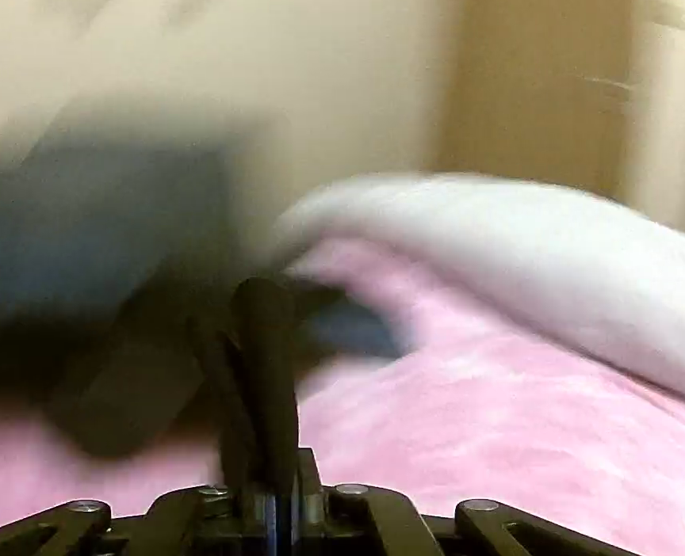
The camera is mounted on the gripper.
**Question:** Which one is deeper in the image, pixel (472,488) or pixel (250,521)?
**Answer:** Comparing pixel (250,521) with pixel (472,488), the object at greater depth is pixel (472,488).

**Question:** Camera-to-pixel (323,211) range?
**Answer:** From the lens, pixel (323,211) is about 940 mm away.

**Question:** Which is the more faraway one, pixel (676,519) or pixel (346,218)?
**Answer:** Of pixel (676,519) and pixel (346,218), the one with the larger depth is pixel (346,218).

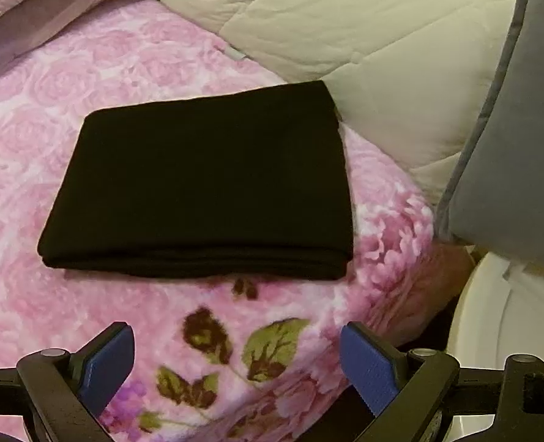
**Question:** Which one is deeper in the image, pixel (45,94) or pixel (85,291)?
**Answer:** Comparing pixel (85,291) with pixel (45,94), the object at greater depth is pixel (45,94).

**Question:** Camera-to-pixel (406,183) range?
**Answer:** From the lens, pixel (406,183) is about 546 mm away.

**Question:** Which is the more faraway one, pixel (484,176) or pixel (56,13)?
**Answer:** Of pixel (484,176) and pixel (56,13), the one with the larger depth is pixel (56,13).

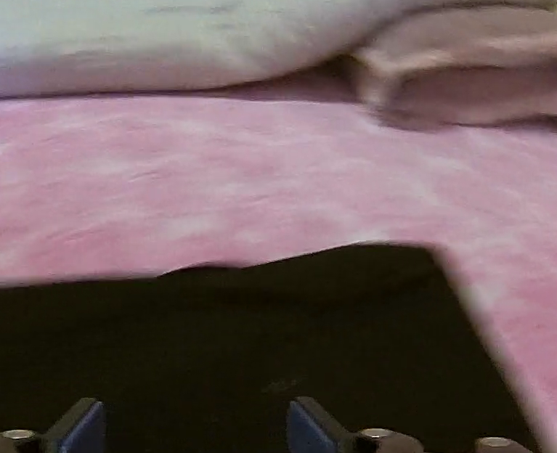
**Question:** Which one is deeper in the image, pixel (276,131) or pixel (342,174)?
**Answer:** Comparing pixel (342,174) with pixel (276,131), the object at greater depth is pixel (276,131).

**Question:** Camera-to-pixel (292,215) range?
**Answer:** From the lens, pixel (292,215) is about 557 mm away.

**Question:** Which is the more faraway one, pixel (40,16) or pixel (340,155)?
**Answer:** Of pixel (40,16) and pixel (340,155), the one with the larger depth is pixel (40,16).

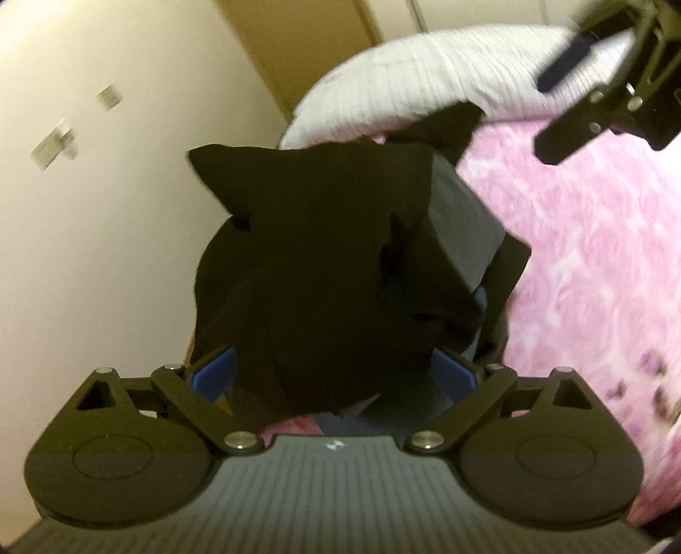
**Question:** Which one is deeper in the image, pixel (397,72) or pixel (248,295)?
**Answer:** Comparing pixel (248,295) with pixel (397,72), the object at greater depth is pixel (397,72).

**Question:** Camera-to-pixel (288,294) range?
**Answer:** From the lens, pixel (288,294) is about 266 mm away.

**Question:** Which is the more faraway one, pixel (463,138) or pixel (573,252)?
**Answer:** Of pixel (463,138) and pixel (573,252), the one with the larger depth is pixel (463,138).

